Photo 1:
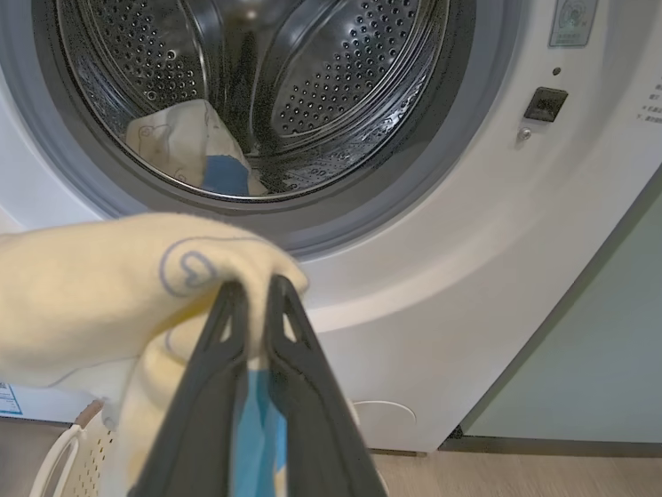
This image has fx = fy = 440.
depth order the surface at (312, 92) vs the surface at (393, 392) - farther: the surface at (312, 92)
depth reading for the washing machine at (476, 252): 387 millimeters
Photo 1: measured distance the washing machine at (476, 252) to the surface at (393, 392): 204 millimeters
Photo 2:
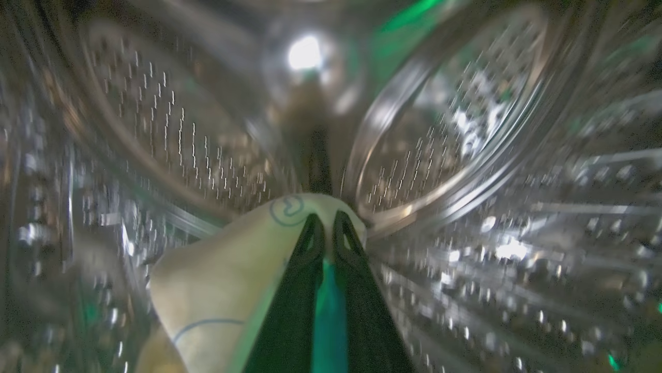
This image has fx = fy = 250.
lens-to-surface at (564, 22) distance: 181 millimeters
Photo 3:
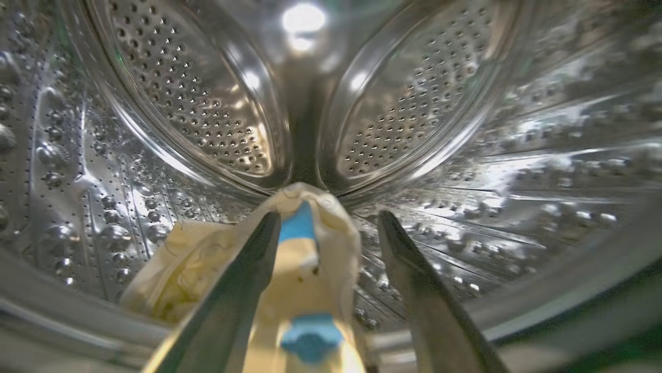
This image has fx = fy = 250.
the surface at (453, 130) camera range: 287 millimeters
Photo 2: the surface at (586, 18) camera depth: 174 millimeters
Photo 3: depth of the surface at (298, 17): 258 millimeters
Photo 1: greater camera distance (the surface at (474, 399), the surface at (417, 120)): the surface at (474, 399)
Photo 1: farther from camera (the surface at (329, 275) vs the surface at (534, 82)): the surface at (329, 275)
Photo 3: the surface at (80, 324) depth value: 129 millimeters
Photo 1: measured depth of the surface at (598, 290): 425 millimeters
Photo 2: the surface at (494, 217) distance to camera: 231 millimeters
